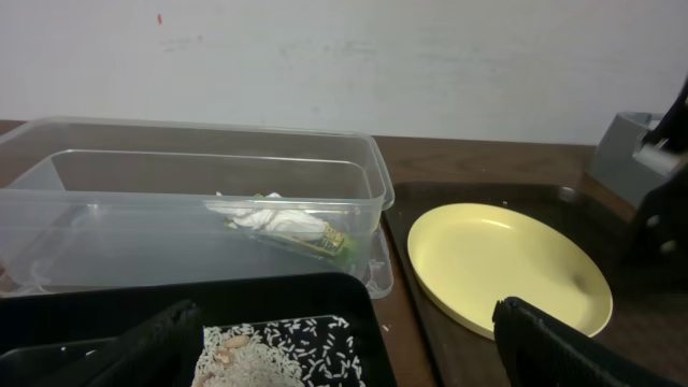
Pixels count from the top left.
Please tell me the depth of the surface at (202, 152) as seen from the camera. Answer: The depth is 35.4 cm.
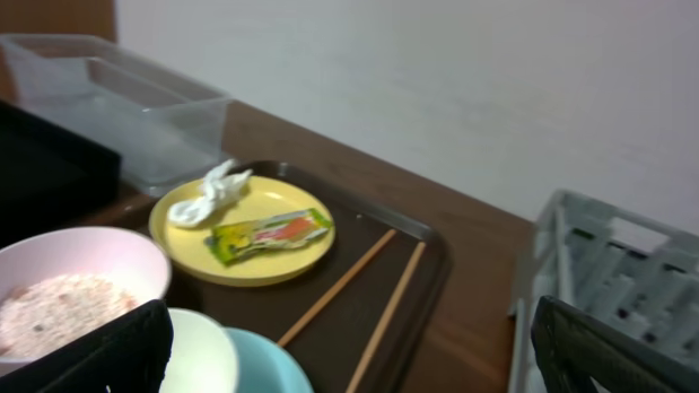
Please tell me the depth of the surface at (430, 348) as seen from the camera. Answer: The depth is 31.7 cm.
